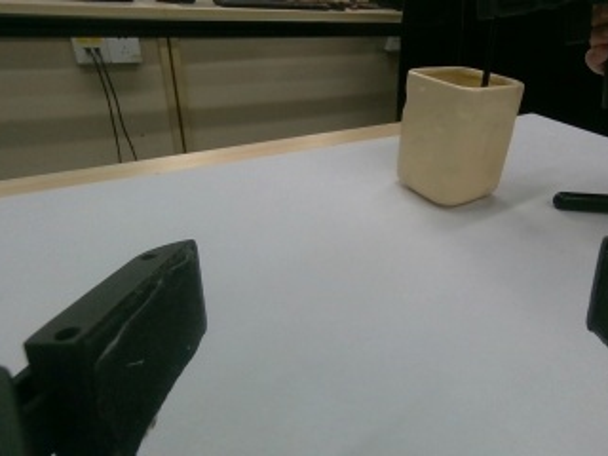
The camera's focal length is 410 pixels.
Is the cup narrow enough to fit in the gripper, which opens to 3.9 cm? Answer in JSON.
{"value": false}

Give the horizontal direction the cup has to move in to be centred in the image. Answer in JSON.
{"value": "left"}

